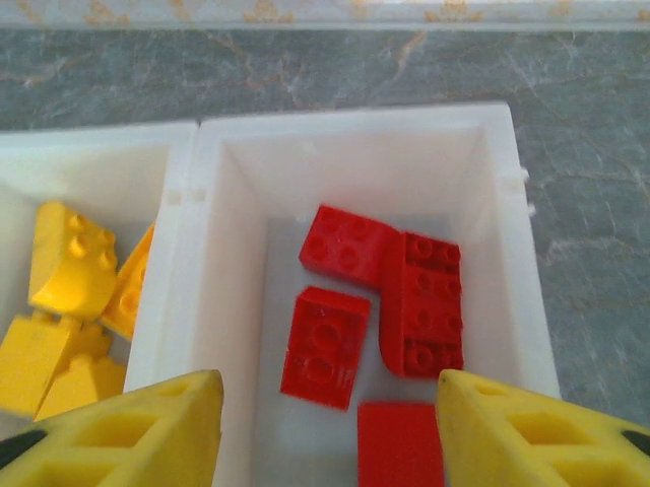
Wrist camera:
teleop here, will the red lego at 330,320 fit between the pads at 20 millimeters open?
No
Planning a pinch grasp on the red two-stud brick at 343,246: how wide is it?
37 millimeters
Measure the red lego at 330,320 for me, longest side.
46 millimeters
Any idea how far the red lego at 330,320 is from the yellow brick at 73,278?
122 millimeters
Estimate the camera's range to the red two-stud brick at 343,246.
191 millimeters
